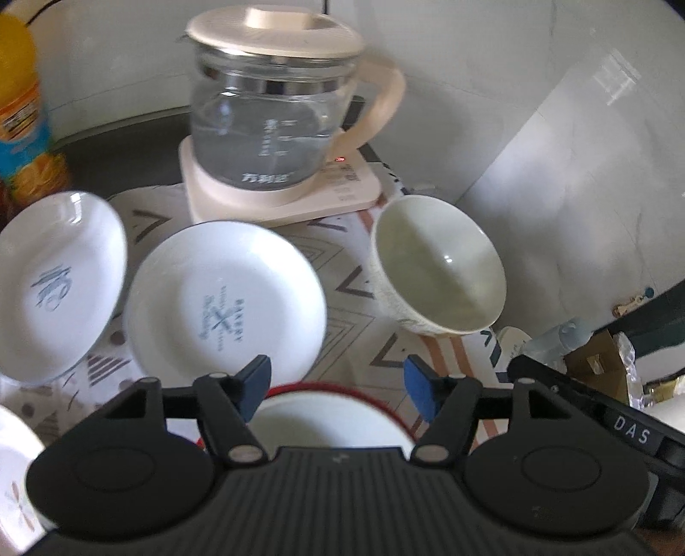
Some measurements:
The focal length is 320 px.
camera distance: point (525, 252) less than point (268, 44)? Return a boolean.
false

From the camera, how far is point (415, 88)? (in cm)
47.1 cm

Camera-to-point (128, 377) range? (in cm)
22.5 cm

